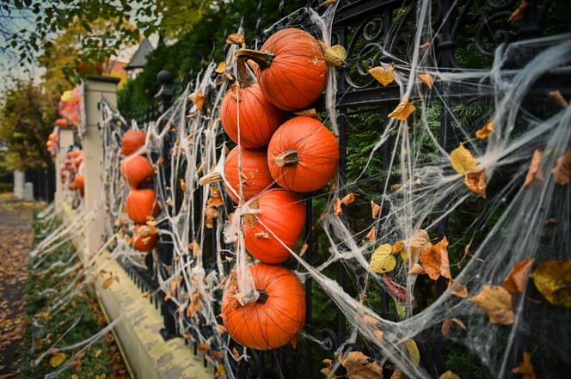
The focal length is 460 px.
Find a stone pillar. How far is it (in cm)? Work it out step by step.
Position in the image: (95, 157)
Edges: (88, 257), (98, 76)
Size in the image = √((98 - 88)² + (257 - 76)²) = 181 px
True size ≈ 175.2 cm
Depth = focal length × true size / size in the image = 460 × 175.2 / 181 = 445.3 cm
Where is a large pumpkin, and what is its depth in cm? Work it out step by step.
Position in the image: (290, 69)
Edges: (273, 34), (308, 106)
Size in the image = √((308 - 273)² + (106 - 34)²) = 80 px
True size ≈ 22.5 cm
Depth = focal length × true size / size in the image = 460 × 22.5 / 80 = 129.4 cm
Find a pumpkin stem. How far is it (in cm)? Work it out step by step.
Position in the image: (256, 57)
Edges: (236, 51), (271, 60)
Size in the image = √((271 - 236)² + (60 - 51)²) = 36 px
True size ≈ 10.3 cm
Depth = focal length × true size / size in the image = 460 × 10.3 / 36 = 131.6 cm
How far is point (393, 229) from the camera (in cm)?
119.8
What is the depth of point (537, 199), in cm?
92.9
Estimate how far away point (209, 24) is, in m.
3.099
